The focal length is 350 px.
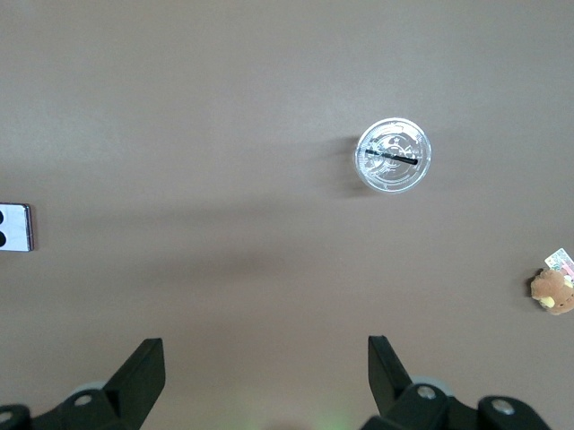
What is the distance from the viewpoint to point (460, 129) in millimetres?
572

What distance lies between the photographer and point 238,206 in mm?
610

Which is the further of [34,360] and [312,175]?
[34,360]

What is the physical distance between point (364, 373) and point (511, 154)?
0.472m

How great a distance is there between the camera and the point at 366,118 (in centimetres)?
57.5

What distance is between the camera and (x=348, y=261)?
62.1 centimetres

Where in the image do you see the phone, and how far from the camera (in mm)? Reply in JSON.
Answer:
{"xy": [15, 227], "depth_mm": 610}

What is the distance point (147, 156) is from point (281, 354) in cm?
43.8

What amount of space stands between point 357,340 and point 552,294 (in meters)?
0.342

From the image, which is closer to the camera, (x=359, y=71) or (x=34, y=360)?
(x=359, y=71)

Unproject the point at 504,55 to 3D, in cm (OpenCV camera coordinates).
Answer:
(34.4, -25.7, 54.9)

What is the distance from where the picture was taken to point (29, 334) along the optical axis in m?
0.670

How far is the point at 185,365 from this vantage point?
0.671m

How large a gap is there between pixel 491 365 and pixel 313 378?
337 millimetres

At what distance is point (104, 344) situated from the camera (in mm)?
669

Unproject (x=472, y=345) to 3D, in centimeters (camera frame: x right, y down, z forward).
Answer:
(34.2, 24.2, 64.4)

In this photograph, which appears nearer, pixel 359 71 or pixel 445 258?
pixel 359 71

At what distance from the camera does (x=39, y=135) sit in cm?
59.7

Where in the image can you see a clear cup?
(393,157)

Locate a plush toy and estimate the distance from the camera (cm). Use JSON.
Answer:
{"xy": [553, 289], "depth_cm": 58.6}
